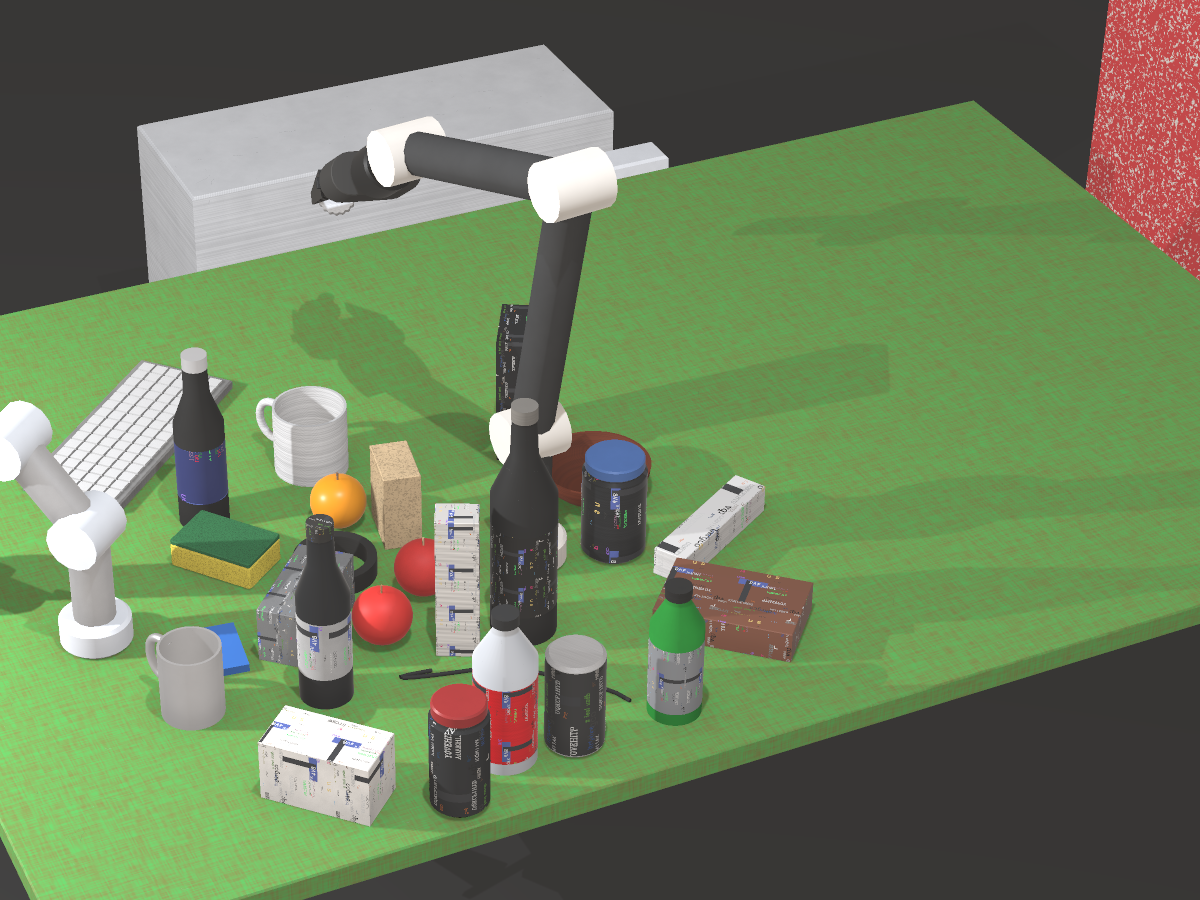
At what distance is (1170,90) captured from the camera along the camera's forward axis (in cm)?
524.9

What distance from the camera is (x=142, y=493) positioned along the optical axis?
3.614 metres

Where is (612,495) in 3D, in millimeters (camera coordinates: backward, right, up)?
(-3449, 14, -52)

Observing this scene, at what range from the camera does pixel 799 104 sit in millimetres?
6284

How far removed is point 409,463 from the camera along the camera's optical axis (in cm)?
350.1

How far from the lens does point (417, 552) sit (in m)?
3.419

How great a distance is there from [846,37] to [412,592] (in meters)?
3.383

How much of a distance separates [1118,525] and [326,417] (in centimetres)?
97.2

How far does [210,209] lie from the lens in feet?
15.190

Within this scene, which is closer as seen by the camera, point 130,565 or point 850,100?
point 130,565

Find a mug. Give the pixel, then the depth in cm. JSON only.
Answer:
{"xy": [307, 433], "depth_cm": 358.8}

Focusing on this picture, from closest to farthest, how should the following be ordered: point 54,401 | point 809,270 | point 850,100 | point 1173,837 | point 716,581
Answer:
point 716,581 < point 54,401 < point 809,270 < point 1173,837 < point 850,100

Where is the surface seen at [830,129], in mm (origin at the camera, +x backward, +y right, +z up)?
(-6194, 478, 664)

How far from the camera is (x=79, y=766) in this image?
10.470ft

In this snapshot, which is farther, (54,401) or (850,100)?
(850,100)

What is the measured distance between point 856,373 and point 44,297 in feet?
7.232

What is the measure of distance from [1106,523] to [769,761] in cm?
104.9

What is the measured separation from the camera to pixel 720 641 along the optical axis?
132.82 inches

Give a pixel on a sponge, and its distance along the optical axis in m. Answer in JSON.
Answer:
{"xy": [225, 549], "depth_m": 3.460}
